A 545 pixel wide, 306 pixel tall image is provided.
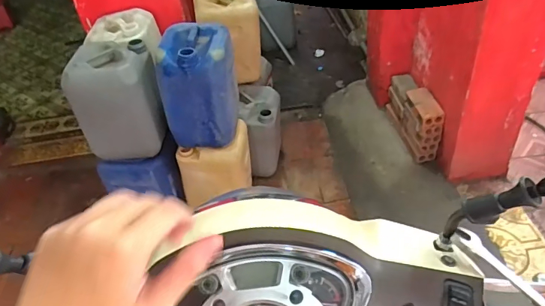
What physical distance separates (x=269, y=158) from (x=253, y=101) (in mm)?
267

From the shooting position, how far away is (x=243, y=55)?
1.897 m

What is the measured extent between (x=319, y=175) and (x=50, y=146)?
4.855ft

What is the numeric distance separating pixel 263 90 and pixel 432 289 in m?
1.593

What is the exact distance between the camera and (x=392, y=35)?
79.79 inches

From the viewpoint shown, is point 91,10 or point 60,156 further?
point 60,156

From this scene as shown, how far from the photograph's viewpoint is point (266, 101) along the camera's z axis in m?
1.866

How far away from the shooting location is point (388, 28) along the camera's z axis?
6.630 feet

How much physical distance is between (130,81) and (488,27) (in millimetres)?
1218

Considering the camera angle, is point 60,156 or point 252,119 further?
point 60,156

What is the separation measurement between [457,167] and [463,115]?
9.51 inches

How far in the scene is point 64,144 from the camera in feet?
7.511

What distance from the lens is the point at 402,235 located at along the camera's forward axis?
16.91 inches

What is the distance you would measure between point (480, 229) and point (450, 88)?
1.884 ft

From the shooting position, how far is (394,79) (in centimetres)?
217.0

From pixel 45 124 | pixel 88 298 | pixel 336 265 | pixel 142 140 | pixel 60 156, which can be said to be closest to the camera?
pixel 88 298

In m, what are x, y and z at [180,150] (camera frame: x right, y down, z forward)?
(-0.354, -0.010, 1.613)

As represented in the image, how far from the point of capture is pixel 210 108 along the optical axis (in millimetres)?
1435

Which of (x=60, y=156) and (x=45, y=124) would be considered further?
(x=45, y=124)

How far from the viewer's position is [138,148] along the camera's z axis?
1.548m

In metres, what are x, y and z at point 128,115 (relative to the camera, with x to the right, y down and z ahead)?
(-0.512, -0.135, 1.493)

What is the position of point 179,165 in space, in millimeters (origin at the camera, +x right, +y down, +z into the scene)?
(-363, 49, 1641)

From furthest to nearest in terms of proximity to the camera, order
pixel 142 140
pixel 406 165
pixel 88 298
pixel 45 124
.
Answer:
pixel 45 124 → pixel 406 165 → pixel 142 140 → pixel 88 298
